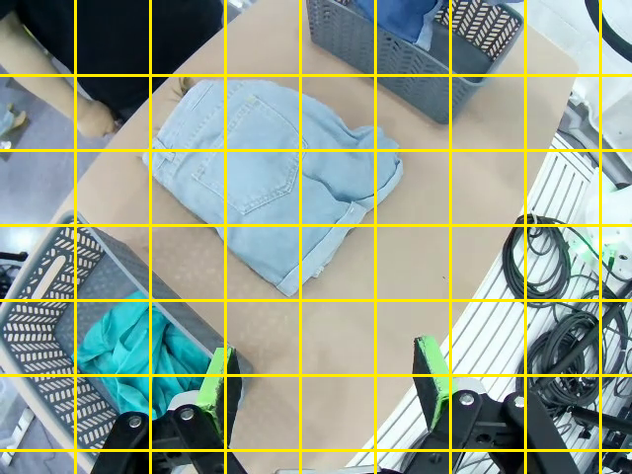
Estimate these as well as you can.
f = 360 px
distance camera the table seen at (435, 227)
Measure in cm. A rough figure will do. 48 centimeters or so.
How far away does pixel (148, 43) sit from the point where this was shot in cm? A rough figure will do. Close to 55 centimeters.
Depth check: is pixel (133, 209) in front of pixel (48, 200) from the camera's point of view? yes
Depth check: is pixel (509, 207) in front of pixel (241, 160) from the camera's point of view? no
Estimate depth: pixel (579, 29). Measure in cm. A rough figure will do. 112 centimeters or so.
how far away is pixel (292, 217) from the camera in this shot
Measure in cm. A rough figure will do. I'd say 42 centimeters.
